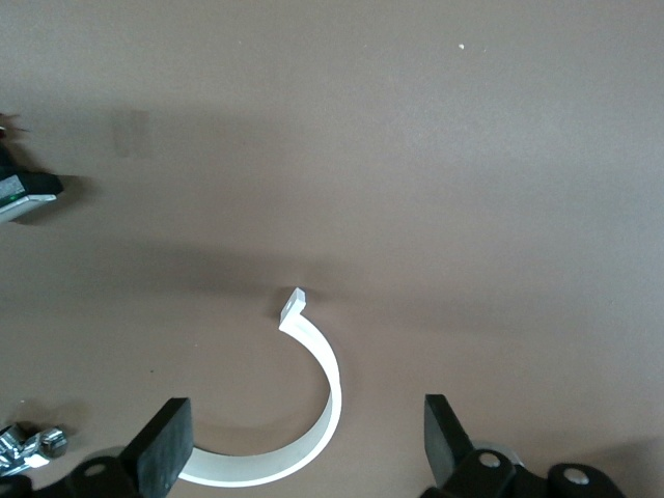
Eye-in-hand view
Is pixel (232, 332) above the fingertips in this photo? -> Yes
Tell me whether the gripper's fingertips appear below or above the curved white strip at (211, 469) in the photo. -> Above
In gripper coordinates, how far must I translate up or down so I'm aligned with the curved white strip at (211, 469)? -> 13.0 cm down
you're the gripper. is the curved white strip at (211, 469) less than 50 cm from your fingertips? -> Yes
